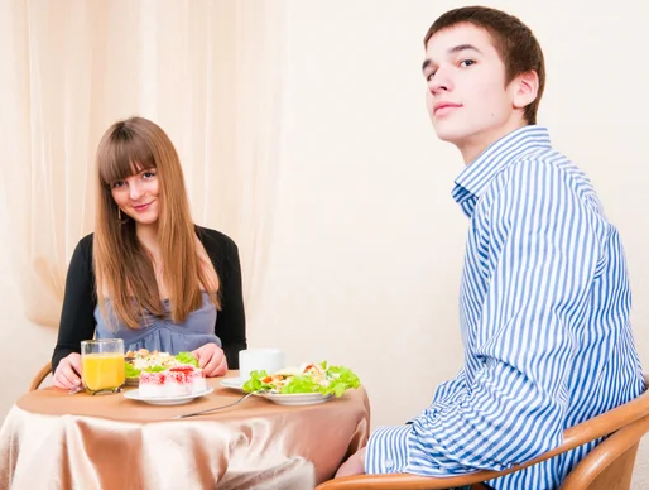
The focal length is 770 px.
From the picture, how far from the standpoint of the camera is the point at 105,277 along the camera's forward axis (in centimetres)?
231

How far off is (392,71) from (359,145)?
0.34m

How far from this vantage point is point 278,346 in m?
3.53

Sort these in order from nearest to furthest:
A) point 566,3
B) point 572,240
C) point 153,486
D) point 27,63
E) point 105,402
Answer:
1. point 572,240
2. point 153,486
3. point 105,402
4. point 566,3
5. point 27,63

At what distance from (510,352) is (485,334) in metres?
0.06

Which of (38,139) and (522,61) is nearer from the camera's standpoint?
(522,61)

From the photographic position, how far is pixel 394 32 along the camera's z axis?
3.24 metres

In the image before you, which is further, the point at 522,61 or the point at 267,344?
the point at 267,344

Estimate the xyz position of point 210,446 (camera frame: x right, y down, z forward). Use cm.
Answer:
(-21, 37, 142)

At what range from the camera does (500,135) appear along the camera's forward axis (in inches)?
55.5

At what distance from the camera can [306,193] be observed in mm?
3497

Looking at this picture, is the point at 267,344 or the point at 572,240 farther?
the point at 267,344

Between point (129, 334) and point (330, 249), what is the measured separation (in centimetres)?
134

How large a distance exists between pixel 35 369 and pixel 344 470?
87.7 inches

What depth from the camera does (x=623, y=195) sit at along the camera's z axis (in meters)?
2.51

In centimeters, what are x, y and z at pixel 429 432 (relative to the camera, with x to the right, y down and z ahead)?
(16, 28, 115)

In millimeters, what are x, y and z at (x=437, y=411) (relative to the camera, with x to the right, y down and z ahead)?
(180, 265, 1228)

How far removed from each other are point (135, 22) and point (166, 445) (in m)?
2.57

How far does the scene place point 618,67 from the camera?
2534 mm

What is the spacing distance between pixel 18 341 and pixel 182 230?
1.16 m

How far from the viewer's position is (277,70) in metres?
3.51

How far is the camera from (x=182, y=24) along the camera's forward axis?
140 inches

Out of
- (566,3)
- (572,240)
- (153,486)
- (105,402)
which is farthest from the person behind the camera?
(566,3)
